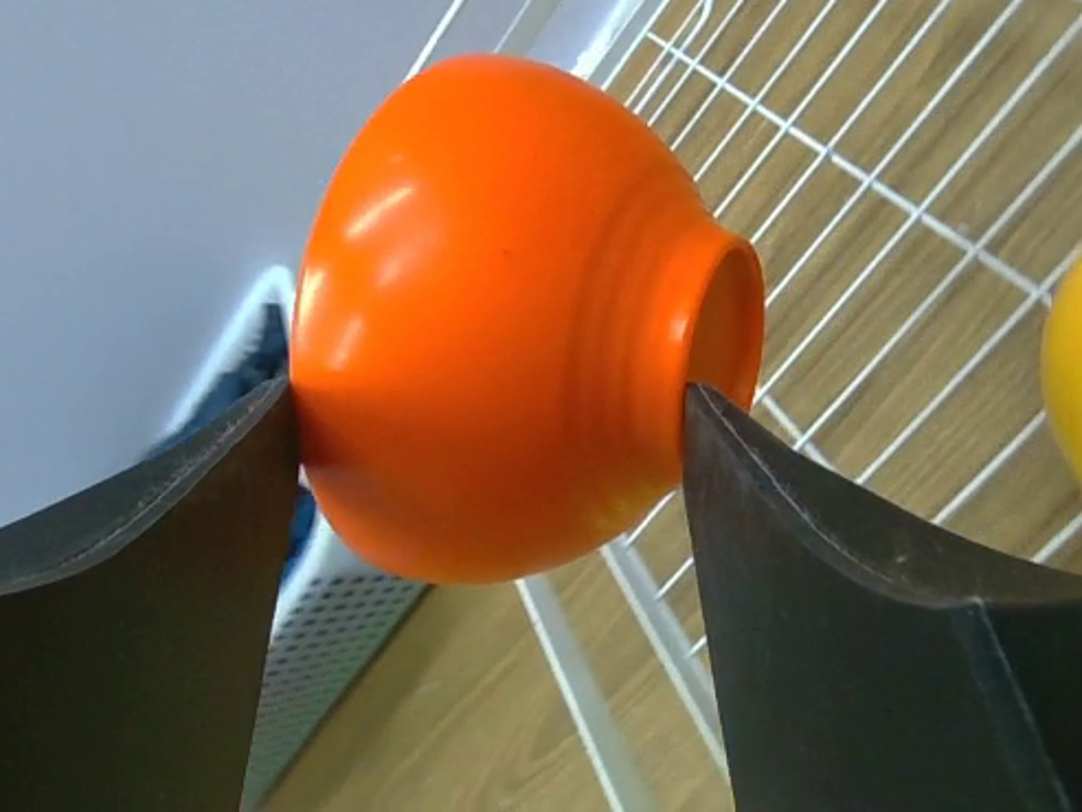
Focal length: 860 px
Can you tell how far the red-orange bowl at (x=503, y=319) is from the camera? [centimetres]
13.4 centimetres.

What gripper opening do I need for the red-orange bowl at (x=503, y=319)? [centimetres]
8.2 centimetres.

